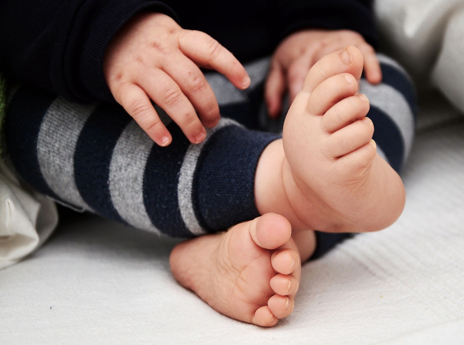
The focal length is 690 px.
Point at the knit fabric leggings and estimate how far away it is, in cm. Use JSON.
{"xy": [177, 169], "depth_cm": 42.0}
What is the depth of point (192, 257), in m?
0.424
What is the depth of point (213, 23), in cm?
54.8
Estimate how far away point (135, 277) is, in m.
0.435
